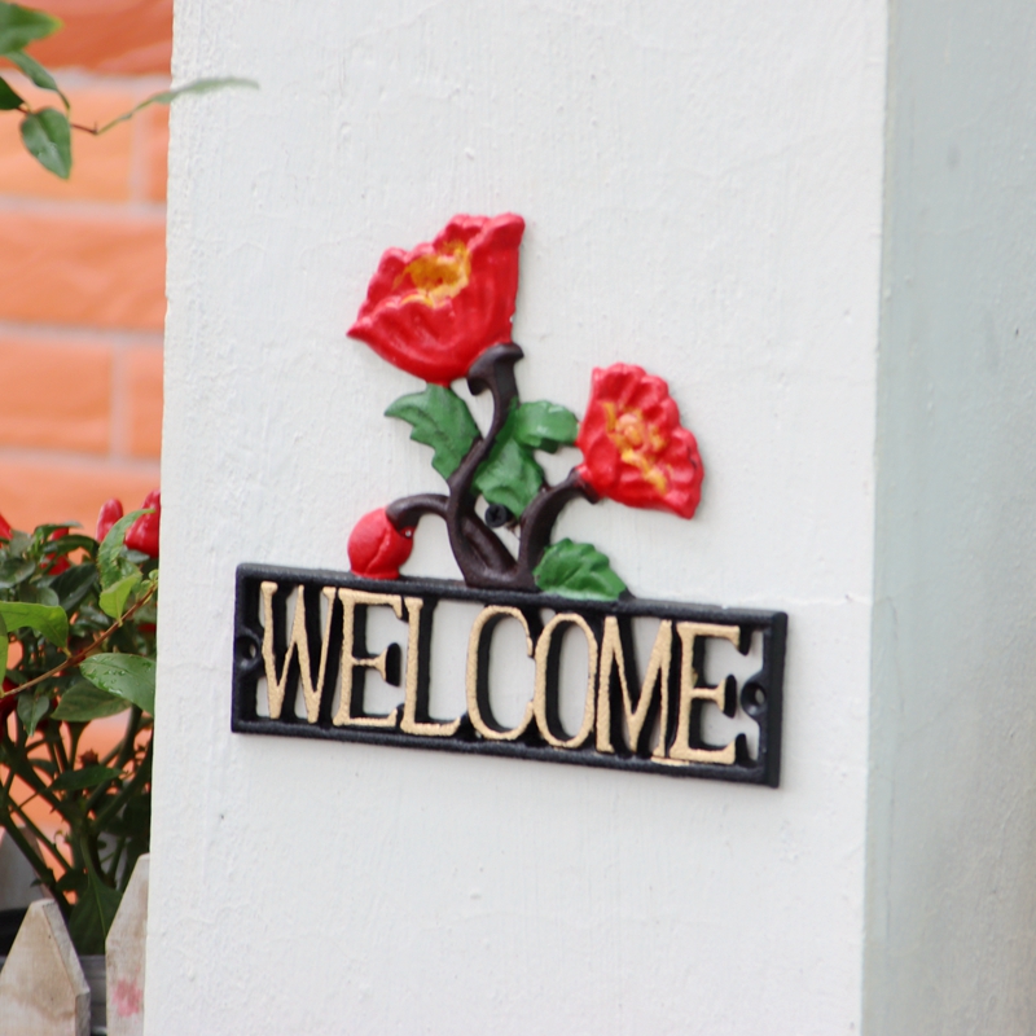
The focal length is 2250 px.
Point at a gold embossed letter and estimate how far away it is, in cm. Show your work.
Location: (363, 662)
Edge pixels: (359, 725), (365, 592)
Size in the image = sqrt((365 - 359)^2 + (725 - 592)^2) = 133 px
Real size: about 5.1 cm
Distance from the camera = focal length * real size / size in the image = 2250 * 5.1 / 133 = 86.3 cm
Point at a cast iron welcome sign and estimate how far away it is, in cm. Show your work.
Location: (505, 580)
Edge pixels: (381, 262), (602, 763)
Size in the image = sqrt((602 - 381)^2 + (763 - 262)^2) = 548 px
Real size: about 20.3 cm
Distance from the camera = focal length * real size / size in the image = 2250 * 20.3 / 548 = 83.3 cm
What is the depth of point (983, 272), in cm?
84.4
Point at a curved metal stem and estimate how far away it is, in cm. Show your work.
Location: (461, 497)
Edge pixels: (490, 588), (495, 347)
Size in the image = sqrt((495 - 490)^2 + (588 - 347)^2) = 241 px
Real size: about 9.0 cm
Distance from the camera = focal length * real size / size in the image = 2250 * 9.0 / 241 = 84.0 cm
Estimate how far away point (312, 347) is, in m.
0.86
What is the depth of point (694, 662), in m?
0.81
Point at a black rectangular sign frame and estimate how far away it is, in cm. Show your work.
Location: (527, 604)
Edge pixels: (236, 642), (780, 701)
Size in the image = sqrt((780 - 236)^2 + (701 - 642)^2) = 547 px
Real size: about 20.4 cm
Distance from the camera = focal length * real size / size in the image = 2250 * 20.4 / 547 = 83.9 cm
